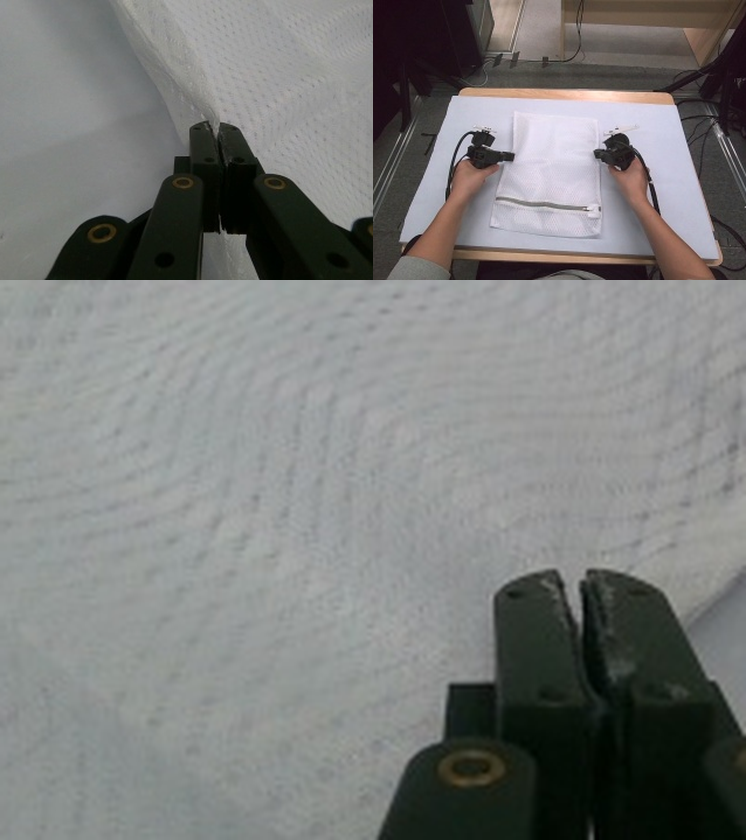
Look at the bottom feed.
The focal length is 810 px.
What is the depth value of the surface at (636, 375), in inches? 5.8 in
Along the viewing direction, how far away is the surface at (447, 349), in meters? 0.162 m
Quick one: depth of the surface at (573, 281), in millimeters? 162 mm
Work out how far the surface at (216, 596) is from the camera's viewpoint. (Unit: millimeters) 134 mm
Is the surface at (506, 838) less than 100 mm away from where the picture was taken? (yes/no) yes
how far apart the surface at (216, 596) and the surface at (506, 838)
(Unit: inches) 3.3 in
